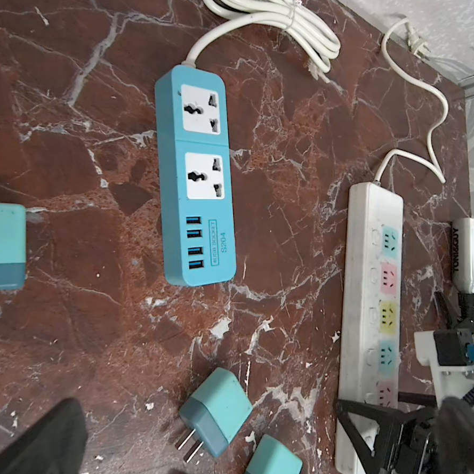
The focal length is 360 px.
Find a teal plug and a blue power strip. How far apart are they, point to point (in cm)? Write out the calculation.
Teal plug: at (215, 412), depth ~ 27.6 cm
Blue power strip: at (193, 147), depth ~ 27.8 cm
Offset across the image ~ 19.1 cm
Depth offset = 27.8 - 27.6 = 0.2 cm
Straight-line distance = sqrt(offset across the image**2 + depth offset**2) = sqrt(19.1**2 + 0.2**2) = 19.1 cm
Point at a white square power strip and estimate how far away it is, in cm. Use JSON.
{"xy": [367, 383], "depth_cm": 39.2}
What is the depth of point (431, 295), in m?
0.56
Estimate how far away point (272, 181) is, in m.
0.37
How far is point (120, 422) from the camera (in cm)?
25.8
